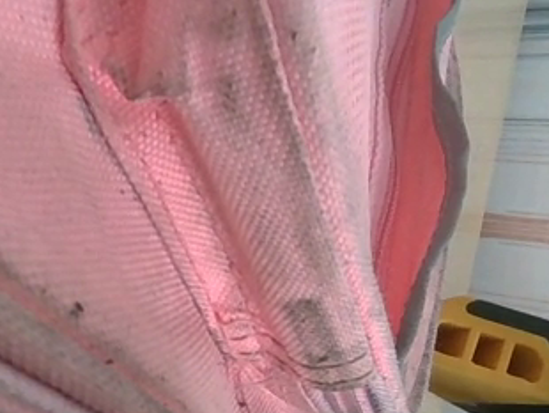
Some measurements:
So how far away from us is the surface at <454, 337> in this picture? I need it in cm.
22.7 centimeters
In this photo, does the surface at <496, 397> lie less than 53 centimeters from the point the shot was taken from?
yes
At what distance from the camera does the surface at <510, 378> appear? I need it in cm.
22.0 centimeters
